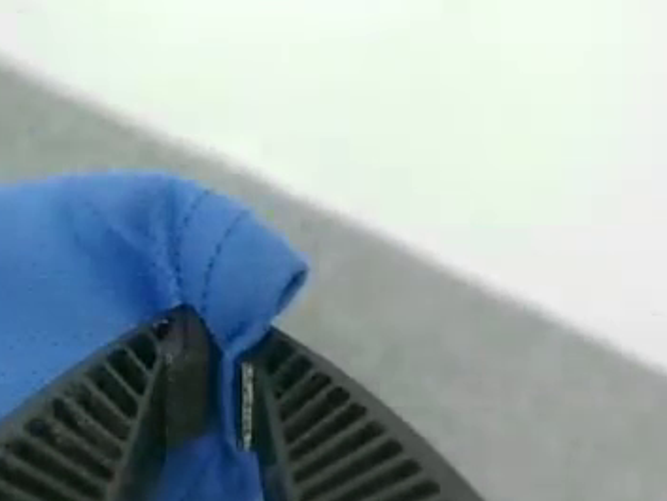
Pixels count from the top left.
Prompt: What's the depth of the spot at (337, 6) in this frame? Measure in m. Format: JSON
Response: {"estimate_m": 0.402}

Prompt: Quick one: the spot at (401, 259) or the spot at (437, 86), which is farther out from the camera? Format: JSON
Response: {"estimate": "spot at (401, 259)"}

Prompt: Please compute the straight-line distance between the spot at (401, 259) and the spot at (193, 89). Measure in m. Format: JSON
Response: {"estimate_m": 0.160}

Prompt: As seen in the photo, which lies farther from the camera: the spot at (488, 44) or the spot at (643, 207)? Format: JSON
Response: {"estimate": "spot at (643, 207)"}

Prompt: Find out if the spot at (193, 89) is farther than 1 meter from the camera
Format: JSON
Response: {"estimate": false}

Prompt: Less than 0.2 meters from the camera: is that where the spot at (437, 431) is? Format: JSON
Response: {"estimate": false}

